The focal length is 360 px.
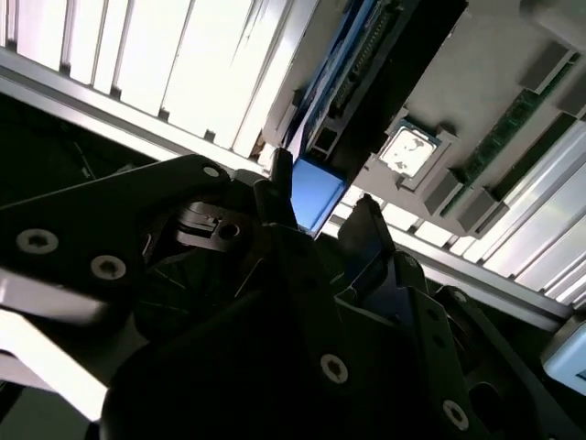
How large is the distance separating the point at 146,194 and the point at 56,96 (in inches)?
10.49

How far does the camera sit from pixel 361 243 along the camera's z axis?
13.7 cm

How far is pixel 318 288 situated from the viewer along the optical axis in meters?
0.08

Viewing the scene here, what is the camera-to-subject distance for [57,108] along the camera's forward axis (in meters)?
0.29

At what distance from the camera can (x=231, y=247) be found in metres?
0.11

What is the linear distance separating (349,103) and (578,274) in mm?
357

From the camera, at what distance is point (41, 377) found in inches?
2.58

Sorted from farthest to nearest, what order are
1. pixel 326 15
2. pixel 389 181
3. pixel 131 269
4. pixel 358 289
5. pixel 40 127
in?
1. pixel 40 127
2. pixel 389 181
3. pixel 326 15
4. pixel 358 289
5. pixel 131 269

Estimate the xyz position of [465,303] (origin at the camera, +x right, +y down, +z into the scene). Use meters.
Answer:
(0.056, 0.028, 0.116)

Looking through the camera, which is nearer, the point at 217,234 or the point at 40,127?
the point at 217,234

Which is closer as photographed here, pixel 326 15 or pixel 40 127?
pixel 326 15

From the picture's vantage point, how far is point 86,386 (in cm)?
6.1

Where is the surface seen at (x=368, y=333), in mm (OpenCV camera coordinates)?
(18, 27, 86)

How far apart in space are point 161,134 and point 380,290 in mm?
245

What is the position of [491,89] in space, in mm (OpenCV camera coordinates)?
(143, -92, 258)

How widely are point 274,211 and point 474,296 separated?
1.115 ft

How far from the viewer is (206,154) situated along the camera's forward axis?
30.6cm

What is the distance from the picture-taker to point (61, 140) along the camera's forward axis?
1183 mm

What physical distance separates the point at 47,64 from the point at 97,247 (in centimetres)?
28.2

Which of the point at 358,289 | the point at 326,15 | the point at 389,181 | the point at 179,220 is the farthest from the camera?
the point at 389,181

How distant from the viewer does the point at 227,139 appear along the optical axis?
298mm

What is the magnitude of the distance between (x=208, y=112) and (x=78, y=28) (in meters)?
0.11
